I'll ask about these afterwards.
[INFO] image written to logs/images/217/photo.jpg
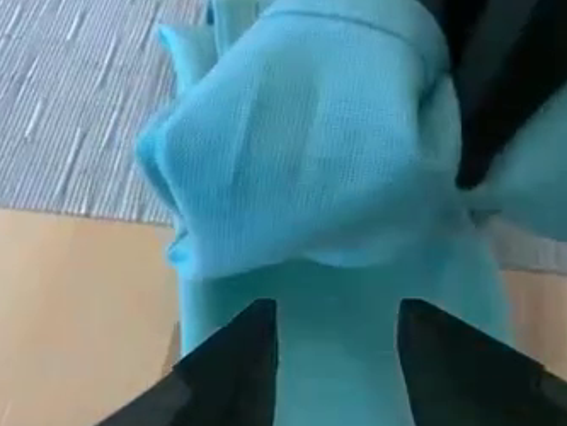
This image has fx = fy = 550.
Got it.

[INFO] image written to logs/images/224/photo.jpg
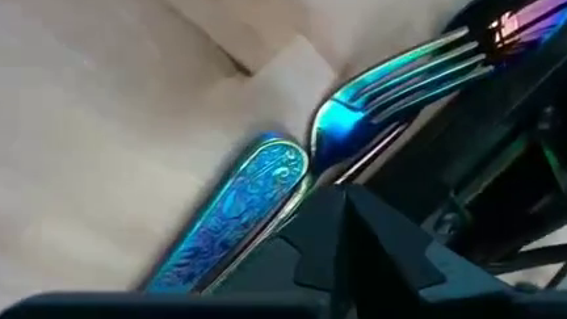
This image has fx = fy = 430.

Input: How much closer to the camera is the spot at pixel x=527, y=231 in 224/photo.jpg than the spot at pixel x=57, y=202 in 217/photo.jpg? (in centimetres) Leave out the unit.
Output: 8.2
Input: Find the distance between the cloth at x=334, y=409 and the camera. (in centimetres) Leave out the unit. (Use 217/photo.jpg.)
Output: 18.1
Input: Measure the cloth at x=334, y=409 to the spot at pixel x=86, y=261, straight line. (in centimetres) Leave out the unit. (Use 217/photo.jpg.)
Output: 10.6
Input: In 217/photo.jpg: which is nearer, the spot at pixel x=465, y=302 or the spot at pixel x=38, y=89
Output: spot at pixel x=465, y=302
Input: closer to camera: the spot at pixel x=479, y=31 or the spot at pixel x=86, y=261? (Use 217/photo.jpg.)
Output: spot at pixel x=479, y=31
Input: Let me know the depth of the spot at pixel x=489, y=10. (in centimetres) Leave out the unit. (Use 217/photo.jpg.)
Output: 11.7
